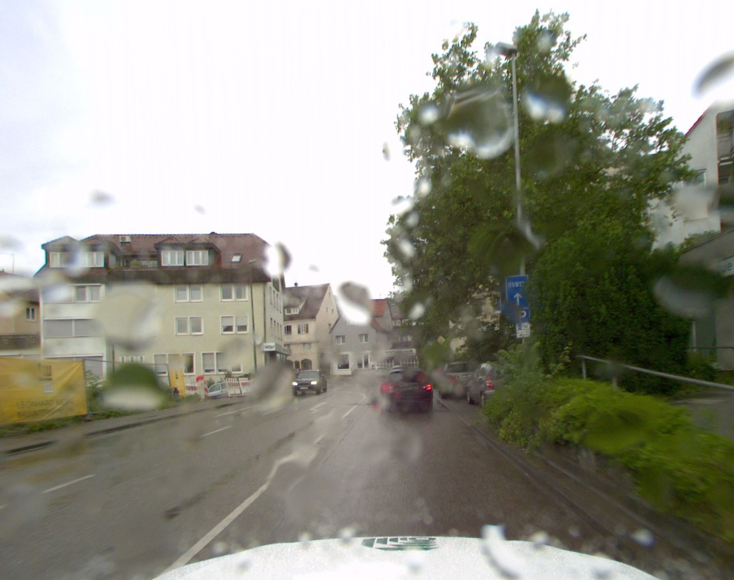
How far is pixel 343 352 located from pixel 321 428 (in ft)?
197

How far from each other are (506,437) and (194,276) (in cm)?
3591

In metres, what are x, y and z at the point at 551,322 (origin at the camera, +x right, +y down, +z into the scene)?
(3.94, 0.70, 9.54)

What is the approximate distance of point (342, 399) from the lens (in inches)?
830

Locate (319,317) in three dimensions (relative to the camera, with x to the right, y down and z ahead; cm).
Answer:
(-759, 461, 7432)

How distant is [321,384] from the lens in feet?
95.8

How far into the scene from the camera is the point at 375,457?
7.34 m

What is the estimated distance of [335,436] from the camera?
9.86m

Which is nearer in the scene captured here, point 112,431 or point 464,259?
point 112,431

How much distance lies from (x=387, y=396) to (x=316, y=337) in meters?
59.6

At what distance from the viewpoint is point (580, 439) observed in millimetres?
5303

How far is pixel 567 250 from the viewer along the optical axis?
973cm

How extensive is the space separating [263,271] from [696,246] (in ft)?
102

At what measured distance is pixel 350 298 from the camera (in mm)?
71499

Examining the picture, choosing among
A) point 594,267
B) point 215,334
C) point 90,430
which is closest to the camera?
point 594,267

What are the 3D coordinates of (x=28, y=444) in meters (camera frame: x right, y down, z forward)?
(-7.78, 3.54, 10.58)

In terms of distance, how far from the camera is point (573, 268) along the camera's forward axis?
360 inches

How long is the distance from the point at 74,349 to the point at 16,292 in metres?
17.0

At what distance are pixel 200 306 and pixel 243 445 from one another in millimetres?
32417

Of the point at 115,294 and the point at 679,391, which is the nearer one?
the point at 679,391

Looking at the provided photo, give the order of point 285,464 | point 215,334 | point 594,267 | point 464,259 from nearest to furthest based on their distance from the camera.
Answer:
point 285,464, point 594,267, point 464,259, point 215,334

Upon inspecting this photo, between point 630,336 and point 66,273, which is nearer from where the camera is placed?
point 630,336

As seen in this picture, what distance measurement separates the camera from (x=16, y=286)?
50.5 meters
